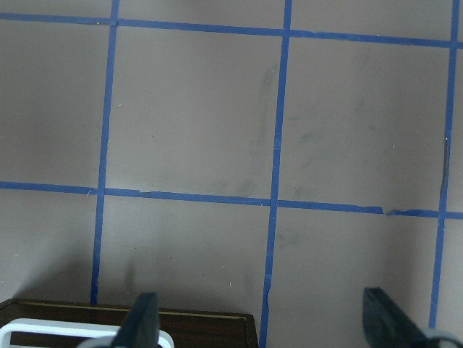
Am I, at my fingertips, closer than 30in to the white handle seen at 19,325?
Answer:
yes
